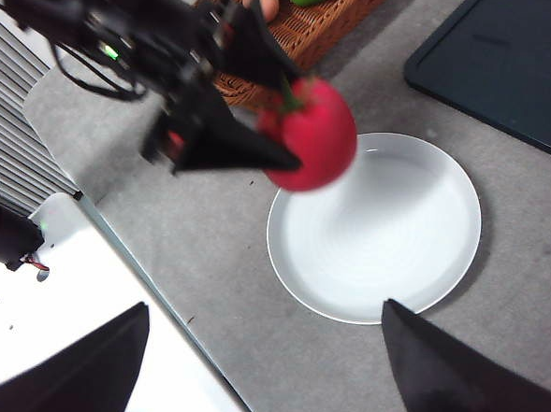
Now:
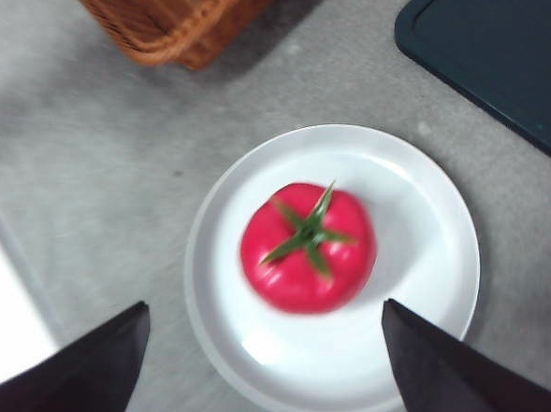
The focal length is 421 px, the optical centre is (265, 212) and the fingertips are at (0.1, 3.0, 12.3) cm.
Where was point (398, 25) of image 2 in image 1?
[405, 69]
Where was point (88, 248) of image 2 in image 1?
[188, 241]
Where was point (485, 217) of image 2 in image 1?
[482, 185]
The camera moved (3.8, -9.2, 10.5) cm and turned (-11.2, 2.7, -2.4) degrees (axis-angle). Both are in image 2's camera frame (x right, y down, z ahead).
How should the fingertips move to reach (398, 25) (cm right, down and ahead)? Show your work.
In image 1: (405, 69)
Lens distortion: small
Corrected for the turn = (405, 69) rotated by (11.2, -2.7, 2.4) degrees = (403, -21)
Disparity in y = -21 - 25 = -46 px
Pixels from centre = -21 - 212 = -233 px
Depth = (focal length · move down - pixels from centre · move ahead) / disparity = (421 · (-9.2) - (-233) · 10.5) / (-46) = (-3873.2 - (-2446.5)) / (-46) = -1426.7 / (-46) = 31.0 cm
Right of the camera ≈ 9.6 cm
Down from the camera ≈ -13.7 cm
Offset = (right, down, depth) - fingertips = (9.6, -13.7, 31.0) - (0.1, 3.0, 12.3) = (9.5, -16.7, 18.7) cm
Between the fingers? no
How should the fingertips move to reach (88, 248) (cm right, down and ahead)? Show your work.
In image 1: (188, 241)
Lens distortion: small
Corrected for the turn = (188, 241) rotated by (11.2, -2.7, 2.4) degrees = (167, 155)
Disparity in y = 155 - 248 = -93 px
Pixels from centre = 155 - 212 = -57 px
Depth = (focal length · move down - pixels from centre · move ahead) / disparity = (421 · (-9.2) - (-57) · 10.5) / (-93) = (-3873.2 - (-598.5)) / (-93) = -3274.7 / (-93) = 35.2 cm
Right of the camera = (x - centre x) · depth / focal length = (88 - 265) · 35.2 / 421 = -14.8 cm
Down from the camera = (y - centre y) · depth / focal length = (248 - 212) · 35.2 / 421 = 3.0 cm
Offset = (right, down, depth) - fingertips = (-14.8, 3.0, 35.2) - (0.1, 3.0, 12.3) = (-14.9, 0.0, 22.9) cm
Between the fingers? no
